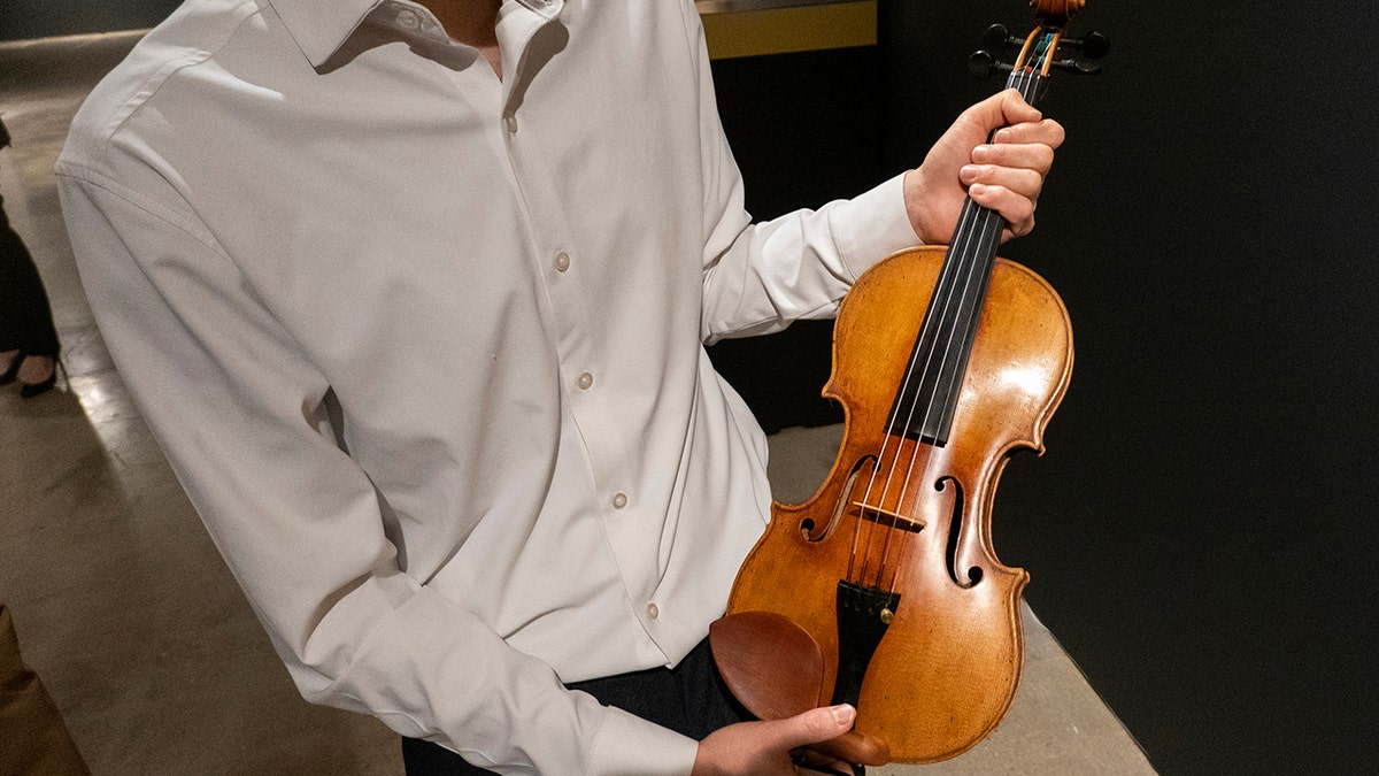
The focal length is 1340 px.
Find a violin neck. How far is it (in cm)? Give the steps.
Pixel: (952, 315)
Opposite edges: (916, 437), (1026, 69)
Size in pixels = sqrt((1026 - 916)^2 + (437 - 69)^2) = 384 px
Physical size ≈ 26.9 cm
Distance from the camera = focal length * physical size / size in pixels = 1340 * 26.9 / 384 = 93.9 cm
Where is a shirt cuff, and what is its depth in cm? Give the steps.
Pixel: (873, 225)
Opposite edges: (842, 262), (903, 173)
Size in pixels = sqrt((903 - 842)^2 + (262 - 173)^2) = 108 px
Physical size ≈ 8.2 cm
Distance from the camera = focal length * physical size / size in pixels = 1340 * 8.2 / 108 = 101.7 cm
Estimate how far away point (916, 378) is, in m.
0.94
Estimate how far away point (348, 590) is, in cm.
87.3
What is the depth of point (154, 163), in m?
0.78
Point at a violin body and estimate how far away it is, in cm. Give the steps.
Pixel: (911, 521)
Opposite edges: (862, 732), (999, 260)
Size in pixels = sqrt((999 - 862)^2 + (732 - 260)^2) = 491 px
Physical size ≈ 33.6 cm
Distance from the camera = focal length * physical size / size in pixels = 1340 * 33.6 / 491 = 91.7 cm
